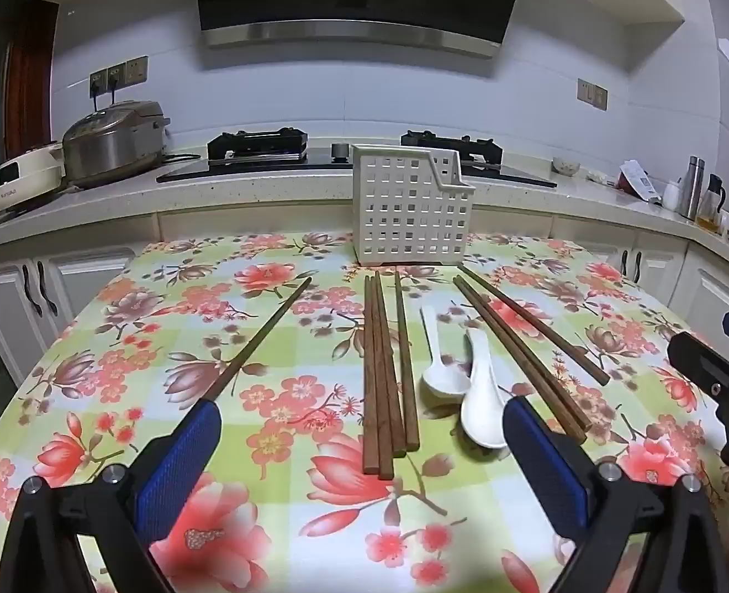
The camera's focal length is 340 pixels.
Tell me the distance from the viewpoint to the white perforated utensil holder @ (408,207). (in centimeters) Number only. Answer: 40.0
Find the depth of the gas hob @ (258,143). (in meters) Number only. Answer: 0.653
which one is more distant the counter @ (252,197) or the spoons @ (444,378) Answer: counter
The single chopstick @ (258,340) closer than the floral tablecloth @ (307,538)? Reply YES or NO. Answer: NO.
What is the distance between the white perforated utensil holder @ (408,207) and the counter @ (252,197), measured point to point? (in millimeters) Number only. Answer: 245
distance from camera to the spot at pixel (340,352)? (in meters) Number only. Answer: 0.272
